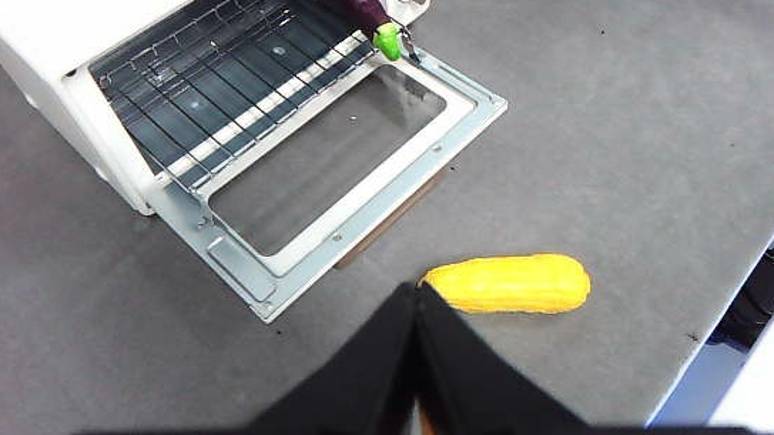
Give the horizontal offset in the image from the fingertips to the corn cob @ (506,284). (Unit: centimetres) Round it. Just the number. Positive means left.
-7
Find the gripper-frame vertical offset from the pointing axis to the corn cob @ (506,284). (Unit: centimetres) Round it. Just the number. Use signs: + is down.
18
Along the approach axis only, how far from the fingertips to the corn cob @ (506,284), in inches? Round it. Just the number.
13
